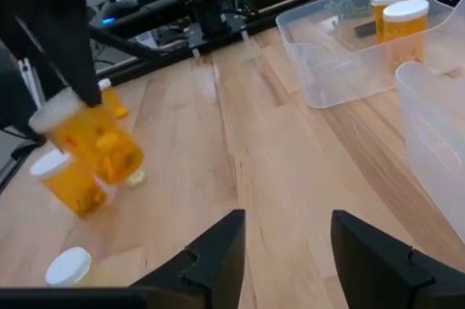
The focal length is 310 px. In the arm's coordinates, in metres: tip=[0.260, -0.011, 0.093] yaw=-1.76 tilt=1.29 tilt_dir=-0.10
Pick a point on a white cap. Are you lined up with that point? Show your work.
White cap: pixel (68, 268)
Spot straight below the gripper: below the picture
Gap right in the picture ≈ -0.151 m
Gap up in the picture ≈ 0.039 m
Picture right, in the arm's axes = (cos(yaw), sin(yaw)) = (cos(-1.76), sin(-1.76)) = (-0.188, -0.982)
Picture up, in the arm's axes = (-sin(yaw), cos(yaw)) = (0.982, -0.188)
Move = gap right × picture right + gap up × picture up = -0.151 × (-0.188, -0.982) + 0.039 × (0.982, -0.188) = (0.067, 0.141) m
New position = tip + move = (0.260, -0.011) + (0.067, 0.141) = (0.327, 0.130) m
Distance to move = √(0.067² + 0.141²) = 0.156 m
Lined up (within 0.02 m)? 0.156 ≥ 0.02, so no
